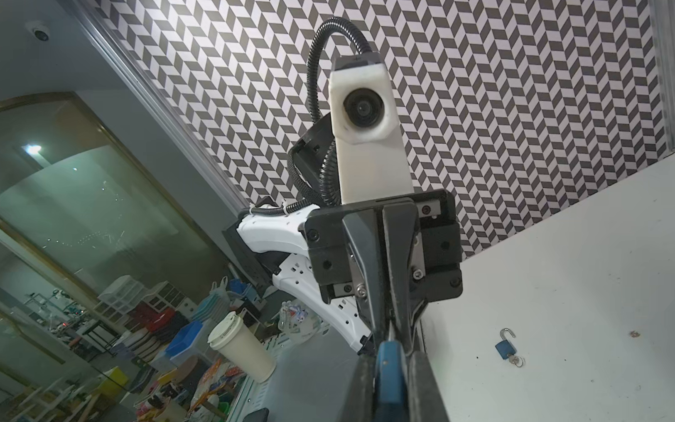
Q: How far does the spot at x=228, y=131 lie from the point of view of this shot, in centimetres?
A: 70.2
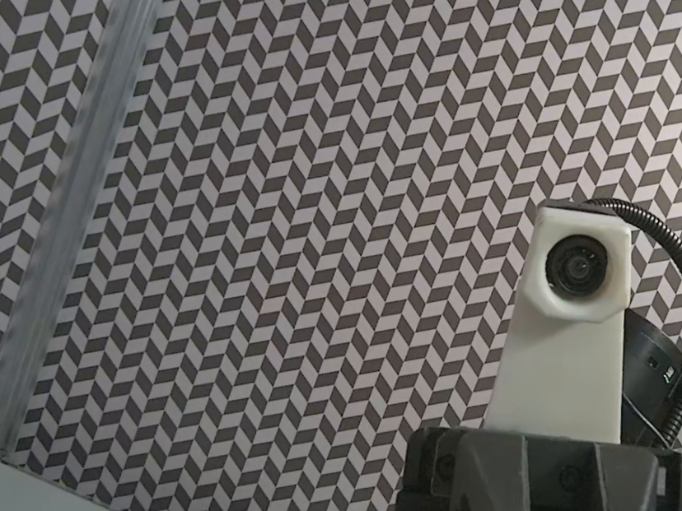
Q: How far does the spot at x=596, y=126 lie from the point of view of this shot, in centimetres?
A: 64.0
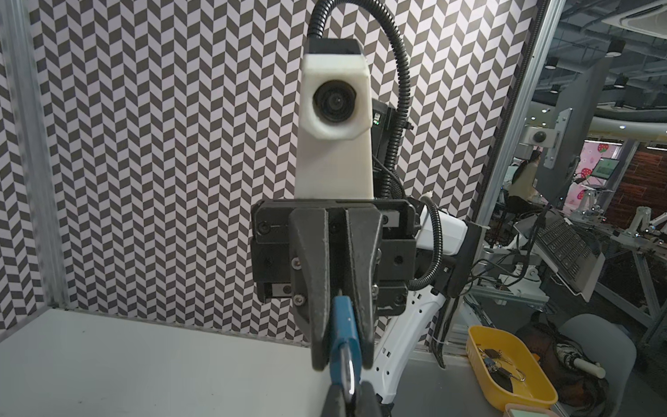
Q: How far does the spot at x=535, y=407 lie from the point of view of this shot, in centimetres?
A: 61.7
